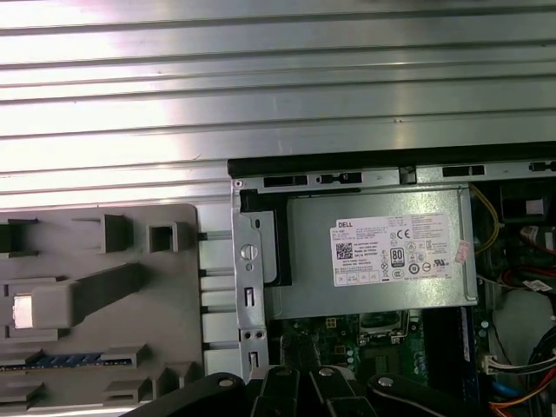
camera to pixel (160, 308) distance pls
In centimeters, please. Round it. Return JSON.
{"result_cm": 37}
camera to the grey plate at (105, 348) distance pls
In centimeters, please. Round it. Return JSON.
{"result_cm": 36}
camera to pixel (241, 109) distance pls
In centimeters, please. Round it. Return JSON.
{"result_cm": 38}
camera to pixel (453, 71) distance pls
In centimeters, please. Round it. Return JSON.
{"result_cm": 39}
